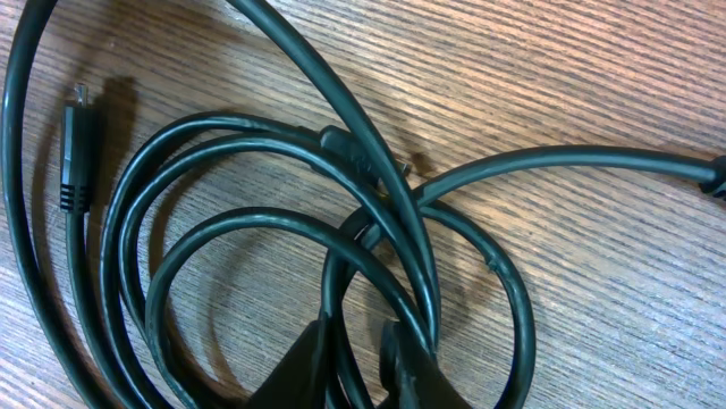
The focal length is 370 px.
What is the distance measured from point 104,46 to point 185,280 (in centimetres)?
8.8

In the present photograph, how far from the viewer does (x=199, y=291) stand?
134mm

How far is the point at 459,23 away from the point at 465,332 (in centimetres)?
9.6

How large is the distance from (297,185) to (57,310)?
0.115 meters

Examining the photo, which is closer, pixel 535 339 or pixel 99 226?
pixel 535 339

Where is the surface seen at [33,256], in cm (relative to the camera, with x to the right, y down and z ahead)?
(-12.8, 2.1, 14.3)

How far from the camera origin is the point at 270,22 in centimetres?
9.0

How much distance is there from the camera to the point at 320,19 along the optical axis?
0.376 feet

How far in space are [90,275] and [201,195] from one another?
59mm

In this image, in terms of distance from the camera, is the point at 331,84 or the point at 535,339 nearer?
the point at 331,84

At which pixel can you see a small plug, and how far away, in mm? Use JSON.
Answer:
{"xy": [78, 149], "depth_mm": 125}

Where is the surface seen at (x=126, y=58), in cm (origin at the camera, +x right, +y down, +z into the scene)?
(-8.1, -5.1, 12.7)

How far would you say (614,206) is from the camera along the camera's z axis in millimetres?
107

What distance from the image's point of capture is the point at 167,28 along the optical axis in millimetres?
124

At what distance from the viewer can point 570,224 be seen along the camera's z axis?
110mm

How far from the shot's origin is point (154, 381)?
14.2 cm

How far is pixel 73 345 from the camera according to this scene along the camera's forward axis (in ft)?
0.482

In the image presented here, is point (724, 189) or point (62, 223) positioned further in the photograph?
point (62, 223)
